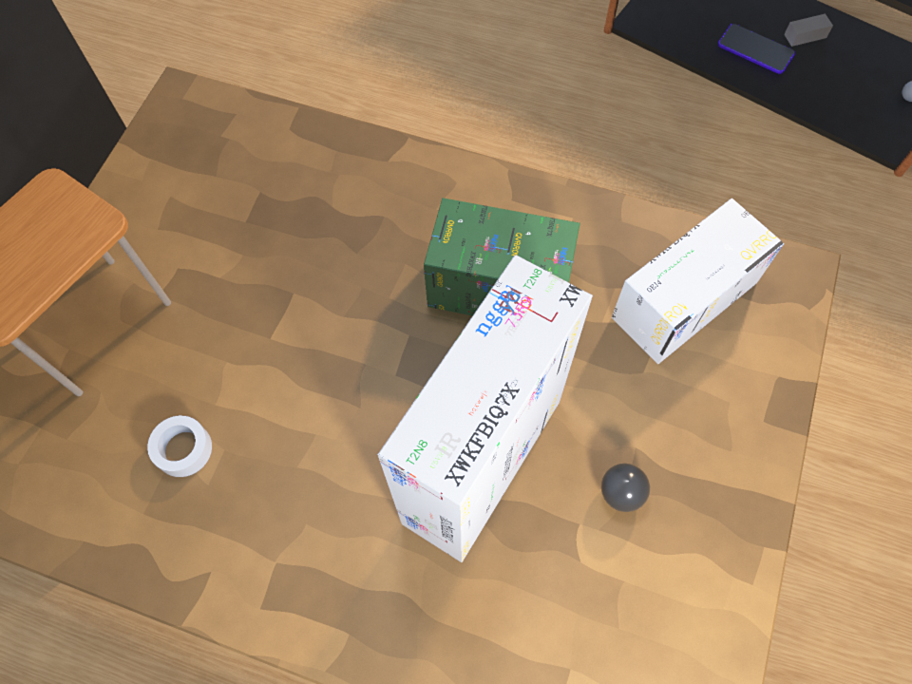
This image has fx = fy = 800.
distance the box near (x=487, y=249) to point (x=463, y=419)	23 cm.
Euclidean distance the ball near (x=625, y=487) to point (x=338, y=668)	27 cm.
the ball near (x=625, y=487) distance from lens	64 cm.
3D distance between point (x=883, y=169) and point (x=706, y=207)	37 cm.
